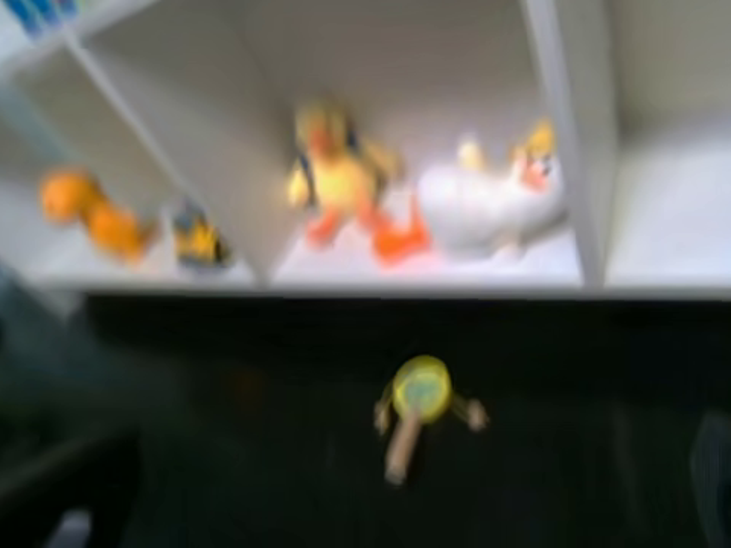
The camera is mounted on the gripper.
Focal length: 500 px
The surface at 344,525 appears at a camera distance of 386mm.
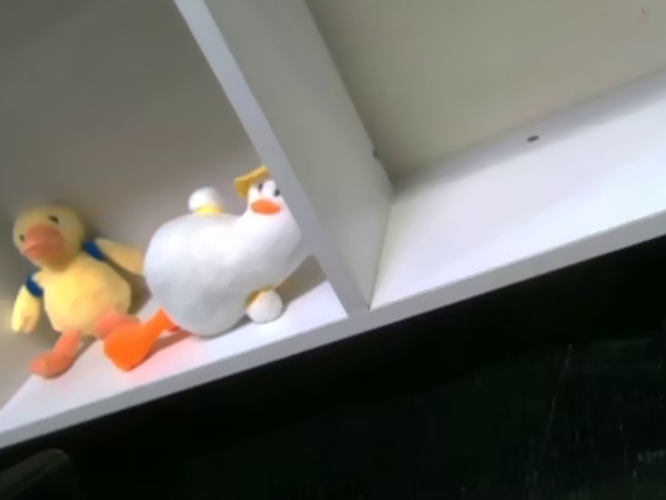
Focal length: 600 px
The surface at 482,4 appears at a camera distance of 426mm.
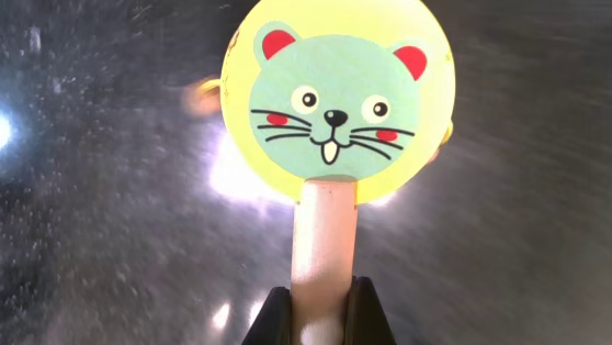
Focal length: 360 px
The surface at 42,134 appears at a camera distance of 189mm.
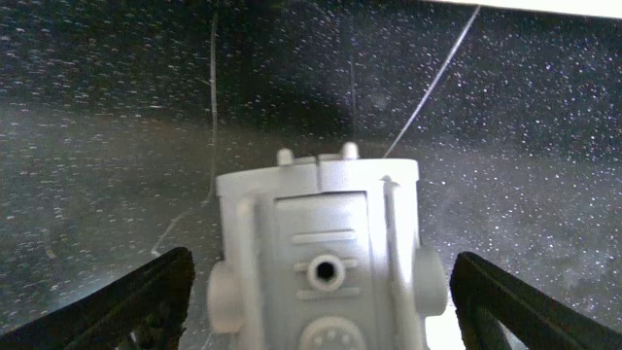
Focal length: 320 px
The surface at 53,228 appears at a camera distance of 128mm.
